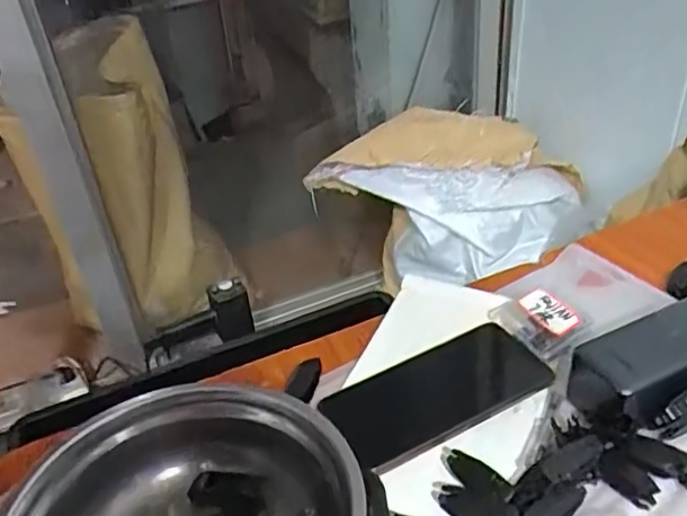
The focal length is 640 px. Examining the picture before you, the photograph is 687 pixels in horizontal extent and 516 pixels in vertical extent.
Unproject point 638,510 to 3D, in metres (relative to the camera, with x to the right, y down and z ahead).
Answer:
(0.183, 0.157, 0.398)

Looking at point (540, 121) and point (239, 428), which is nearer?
point (239, 428)

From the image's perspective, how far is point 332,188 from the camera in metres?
1.19

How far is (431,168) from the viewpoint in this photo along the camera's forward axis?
1.11 metres

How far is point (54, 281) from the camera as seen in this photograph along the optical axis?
1.46m

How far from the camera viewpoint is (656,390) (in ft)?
1.40

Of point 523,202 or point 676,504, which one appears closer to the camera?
point 676,504

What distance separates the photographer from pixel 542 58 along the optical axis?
1232 mm

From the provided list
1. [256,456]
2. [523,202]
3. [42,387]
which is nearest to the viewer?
[256,456]

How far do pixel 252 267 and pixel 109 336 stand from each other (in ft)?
1.25

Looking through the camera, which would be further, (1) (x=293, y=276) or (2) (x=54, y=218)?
(1) (x=293, y=276)

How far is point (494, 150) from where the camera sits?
1.15 m

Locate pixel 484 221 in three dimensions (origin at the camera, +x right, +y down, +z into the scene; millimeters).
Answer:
(246, -64, 1112)

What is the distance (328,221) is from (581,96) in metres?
0.58

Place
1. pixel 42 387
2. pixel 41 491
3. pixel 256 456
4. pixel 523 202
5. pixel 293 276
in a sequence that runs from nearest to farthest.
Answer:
pixel 41 491, pixel 256 456, pixel 523 202, pixel 42 387, pixel 293 276

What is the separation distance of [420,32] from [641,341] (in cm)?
96.2

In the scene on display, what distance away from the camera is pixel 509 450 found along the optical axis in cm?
46.1

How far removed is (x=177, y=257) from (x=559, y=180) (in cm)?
70.9

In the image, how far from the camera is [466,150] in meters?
1.14

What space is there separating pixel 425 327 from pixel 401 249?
2.226 ft

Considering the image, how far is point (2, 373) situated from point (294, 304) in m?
0.78

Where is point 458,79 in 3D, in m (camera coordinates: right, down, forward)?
(0.258, -0.398, 1.429)

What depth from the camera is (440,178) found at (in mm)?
1108
